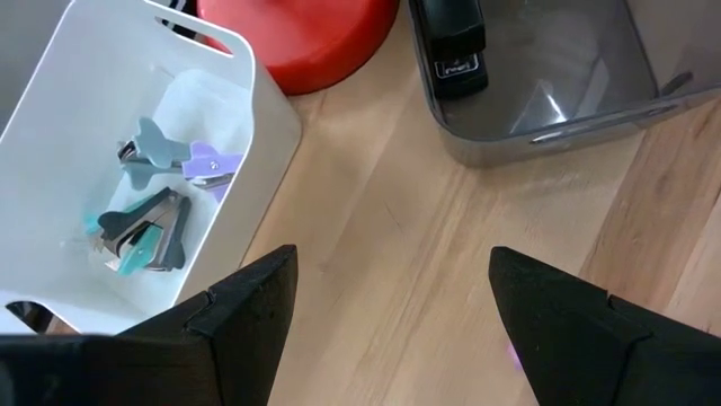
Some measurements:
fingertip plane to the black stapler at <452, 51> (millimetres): 129
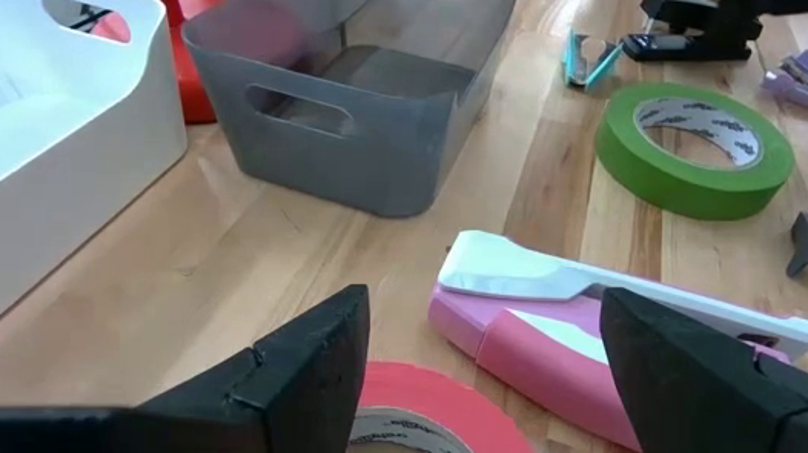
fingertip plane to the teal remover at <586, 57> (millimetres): 368
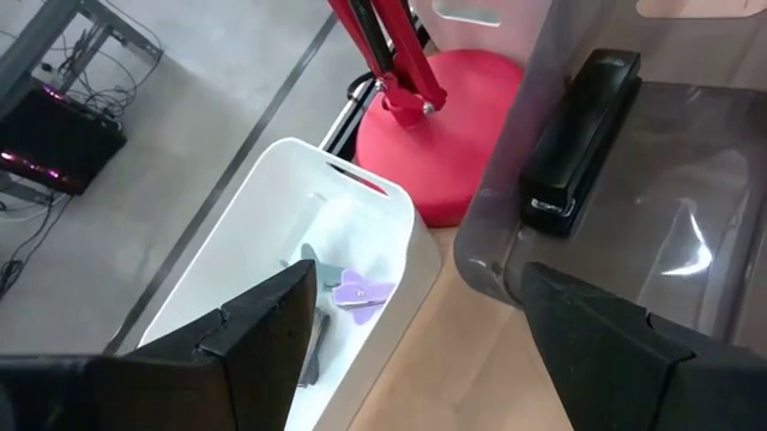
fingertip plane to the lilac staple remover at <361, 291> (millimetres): 131
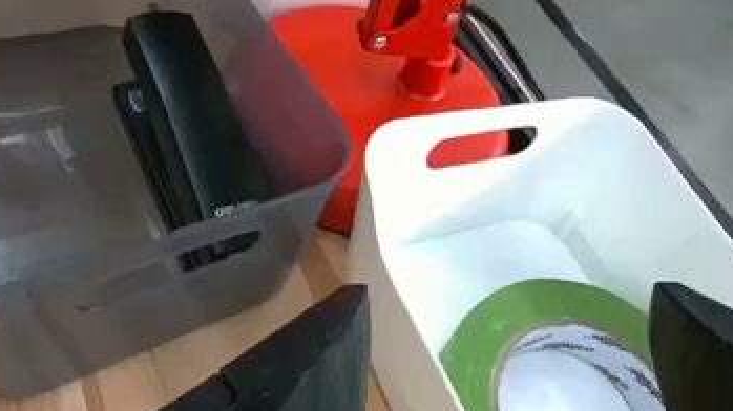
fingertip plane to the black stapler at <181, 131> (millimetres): 157
